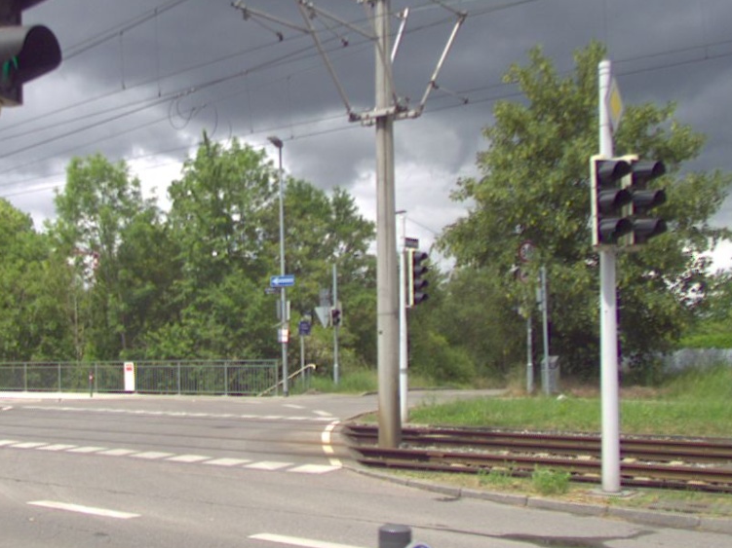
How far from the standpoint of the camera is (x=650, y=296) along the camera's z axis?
26608 millimetres

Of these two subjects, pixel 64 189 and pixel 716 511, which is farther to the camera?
pixel 64 189

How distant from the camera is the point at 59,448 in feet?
54.2

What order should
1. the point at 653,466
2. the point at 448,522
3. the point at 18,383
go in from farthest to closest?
the point at 18,383 > the point at 653,466 > the point at 448,522

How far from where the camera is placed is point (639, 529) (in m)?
9.04

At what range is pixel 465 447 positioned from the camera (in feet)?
54.1

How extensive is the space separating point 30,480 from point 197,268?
995 inches

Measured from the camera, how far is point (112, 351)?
38.7 metres

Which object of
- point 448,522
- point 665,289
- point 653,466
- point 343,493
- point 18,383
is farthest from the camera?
point 18,383

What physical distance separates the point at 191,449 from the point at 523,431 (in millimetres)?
6434

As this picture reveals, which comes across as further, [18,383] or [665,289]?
[18,383]

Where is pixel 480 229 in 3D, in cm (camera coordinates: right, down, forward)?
(309, -120, 2910)

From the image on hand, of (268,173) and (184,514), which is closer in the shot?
(184,514)

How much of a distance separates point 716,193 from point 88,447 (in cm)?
1941

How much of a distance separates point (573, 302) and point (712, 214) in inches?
203

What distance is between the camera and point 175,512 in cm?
1008

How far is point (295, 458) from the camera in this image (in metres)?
14.3

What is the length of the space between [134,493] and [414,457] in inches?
219

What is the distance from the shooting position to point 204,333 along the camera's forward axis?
36.8 m

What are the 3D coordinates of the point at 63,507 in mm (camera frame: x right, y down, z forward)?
(-3327, 2523, 10314)

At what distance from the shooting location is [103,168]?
37.6 meters

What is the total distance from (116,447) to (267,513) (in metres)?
7.48

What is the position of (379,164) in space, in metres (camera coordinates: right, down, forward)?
(0.16, -1.69, 15.97)
